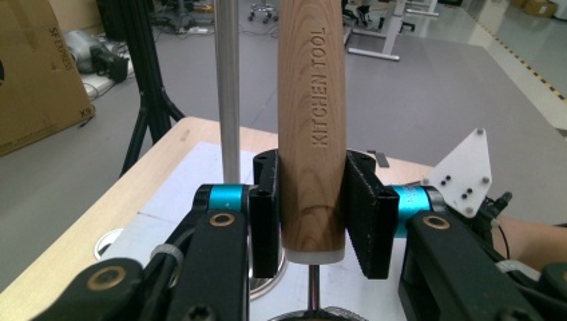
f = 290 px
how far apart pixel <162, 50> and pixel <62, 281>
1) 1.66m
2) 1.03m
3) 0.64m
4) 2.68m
4) 2.68m
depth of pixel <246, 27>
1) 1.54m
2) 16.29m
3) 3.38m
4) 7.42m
3) 3.38m
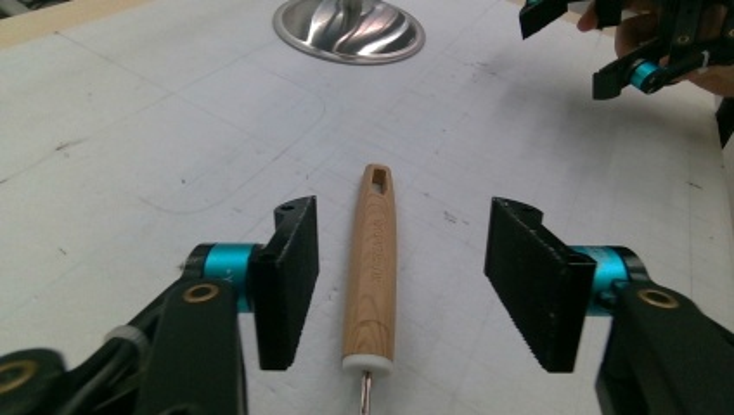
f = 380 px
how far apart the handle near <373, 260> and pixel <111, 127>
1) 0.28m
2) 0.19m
2) 0.19m
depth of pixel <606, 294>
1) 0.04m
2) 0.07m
2) 0.07m
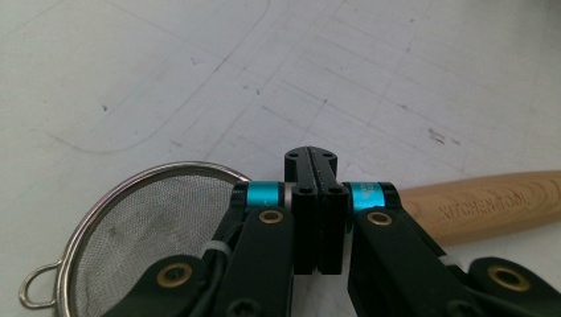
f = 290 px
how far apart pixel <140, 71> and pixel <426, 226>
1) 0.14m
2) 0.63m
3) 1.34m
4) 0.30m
1) 0.14m
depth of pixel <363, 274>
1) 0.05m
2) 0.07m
2) 0.07m
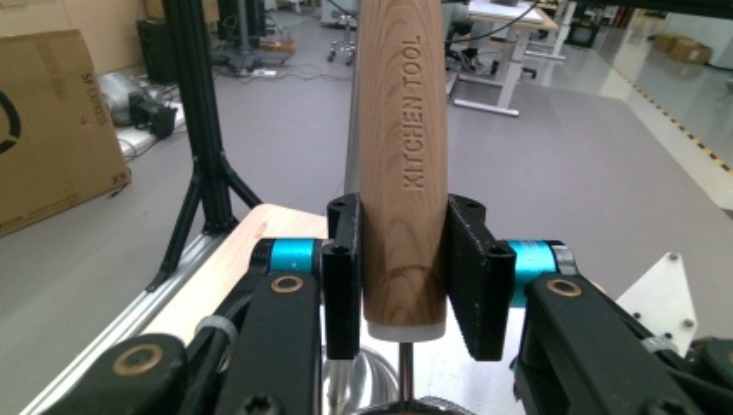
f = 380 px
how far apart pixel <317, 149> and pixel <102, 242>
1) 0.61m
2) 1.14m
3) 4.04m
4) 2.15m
2) 1.14m
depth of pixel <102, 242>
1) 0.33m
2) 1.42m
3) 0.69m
2) 1.42m
